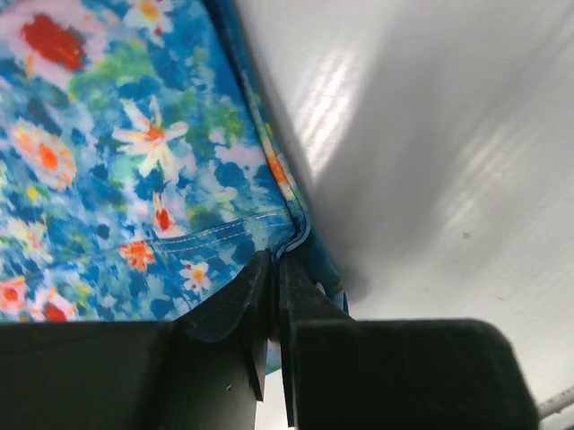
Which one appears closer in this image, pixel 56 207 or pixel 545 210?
pixel 545 210

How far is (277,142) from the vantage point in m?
0.140

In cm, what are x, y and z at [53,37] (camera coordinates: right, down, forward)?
(-9.4, -7.3, 13.8)

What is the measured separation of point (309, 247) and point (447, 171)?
0.062 metres

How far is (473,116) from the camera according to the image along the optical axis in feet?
0.376

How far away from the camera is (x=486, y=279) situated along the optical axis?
142 millimetres

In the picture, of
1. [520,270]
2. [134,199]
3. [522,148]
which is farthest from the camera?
[134,199]

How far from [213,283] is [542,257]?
5.52 inches

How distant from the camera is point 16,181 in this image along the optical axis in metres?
0.183

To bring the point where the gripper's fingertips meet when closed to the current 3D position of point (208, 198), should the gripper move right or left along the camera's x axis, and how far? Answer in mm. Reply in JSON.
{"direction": "left", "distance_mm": 30}

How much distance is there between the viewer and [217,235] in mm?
162

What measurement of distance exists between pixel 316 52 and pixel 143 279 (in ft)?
0.464

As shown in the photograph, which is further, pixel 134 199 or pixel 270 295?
pixel 134 199

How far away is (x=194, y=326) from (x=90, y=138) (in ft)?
0.412

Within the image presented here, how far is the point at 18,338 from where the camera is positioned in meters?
0.034

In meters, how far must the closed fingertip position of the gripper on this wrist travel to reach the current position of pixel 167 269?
0.065

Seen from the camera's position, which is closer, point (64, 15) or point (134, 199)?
point (64, 15)

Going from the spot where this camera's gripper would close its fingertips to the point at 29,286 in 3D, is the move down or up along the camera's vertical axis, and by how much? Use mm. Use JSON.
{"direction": "down", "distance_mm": 26}

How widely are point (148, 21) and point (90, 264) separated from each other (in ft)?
0.441

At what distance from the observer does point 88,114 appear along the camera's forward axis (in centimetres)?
15.2

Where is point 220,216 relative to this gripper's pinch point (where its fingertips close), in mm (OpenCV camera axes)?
(-25, -18, 8)

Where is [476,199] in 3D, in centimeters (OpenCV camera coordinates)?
(6.9, -0.8, 12.8)

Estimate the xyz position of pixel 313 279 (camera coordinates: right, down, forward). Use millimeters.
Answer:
(11, 27, 159)

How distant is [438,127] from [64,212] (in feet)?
0.606

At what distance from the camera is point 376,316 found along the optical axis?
167mm

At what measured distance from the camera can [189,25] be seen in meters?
0.121

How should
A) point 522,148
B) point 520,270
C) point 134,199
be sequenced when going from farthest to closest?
point 134,199
point 520,270
point 522,148
